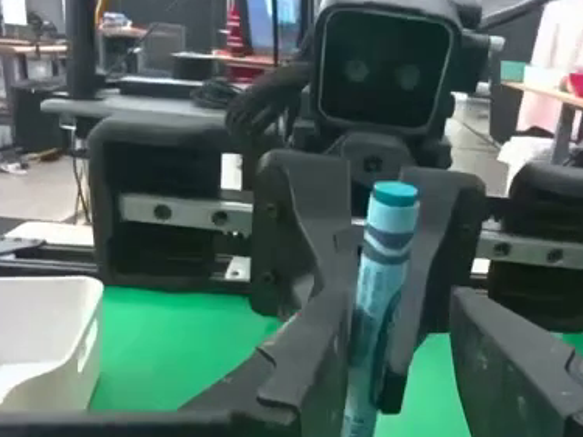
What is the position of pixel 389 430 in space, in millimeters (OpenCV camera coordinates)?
(79, 170, 397)

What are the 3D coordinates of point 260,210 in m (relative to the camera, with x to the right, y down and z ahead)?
(-0.009, -0.002, 0.164)

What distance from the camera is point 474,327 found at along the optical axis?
0.087 meters

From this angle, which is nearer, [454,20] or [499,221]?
[454,20]

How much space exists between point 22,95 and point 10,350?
149.33 inches

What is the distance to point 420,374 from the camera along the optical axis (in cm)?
46.6

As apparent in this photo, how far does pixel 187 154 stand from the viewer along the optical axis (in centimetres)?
18.4

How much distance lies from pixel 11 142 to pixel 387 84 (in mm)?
4316

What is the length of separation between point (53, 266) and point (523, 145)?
11.032 feet

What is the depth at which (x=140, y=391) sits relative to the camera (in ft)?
1.431

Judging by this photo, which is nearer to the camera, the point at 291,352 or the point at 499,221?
the point at 291,352

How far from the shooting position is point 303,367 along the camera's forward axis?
6.9 centimetres

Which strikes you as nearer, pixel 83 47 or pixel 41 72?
pixel 83 47

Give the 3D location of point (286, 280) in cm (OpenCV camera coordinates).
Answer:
(-0.1, 2.0, 16.6)

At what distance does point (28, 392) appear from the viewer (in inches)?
13.06

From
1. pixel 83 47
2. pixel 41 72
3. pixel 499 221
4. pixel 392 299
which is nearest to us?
pixel 392 299

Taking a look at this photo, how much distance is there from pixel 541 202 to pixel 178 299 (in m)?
0.474

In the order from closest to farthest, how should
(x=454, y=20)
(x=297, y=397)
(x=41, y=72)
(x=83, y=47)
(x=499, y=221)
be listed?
(x=297, y=397) → (x=454, y=20) → (x=499, y=221) → (x=83, y=47) → (x=41, y=72)

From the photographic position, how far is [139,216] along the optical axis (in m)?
0.185

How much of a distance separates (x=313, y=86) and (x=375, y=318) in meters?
0.108

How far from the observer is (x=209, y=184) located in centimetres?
18.7

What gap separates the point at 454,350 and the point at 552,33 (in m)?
4.120

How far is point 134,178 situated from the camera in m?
0.184
